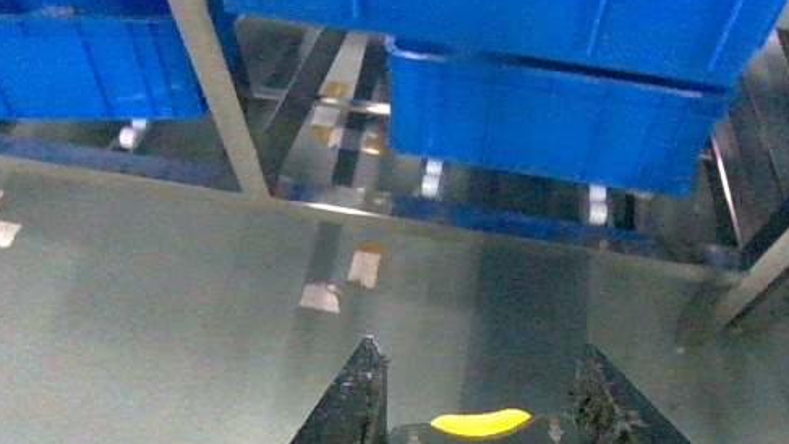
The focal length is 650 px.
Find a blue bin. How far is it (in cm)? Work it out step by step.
Position in the image: (558, 120)
Opposite edges: (391, 95), (703, 143)
Size in the image = sqrt((703 - 391)^2 + (143 - 95)^2) = 316 px
True size: about 40.1 cm
Depth = focal length * true size / size in the image = 650 * 40.1 / 316 = 82.5 cm
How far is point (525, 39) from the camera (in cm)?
37.2
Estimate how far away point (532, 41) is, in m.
0.372
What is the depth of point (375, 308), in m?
1.067
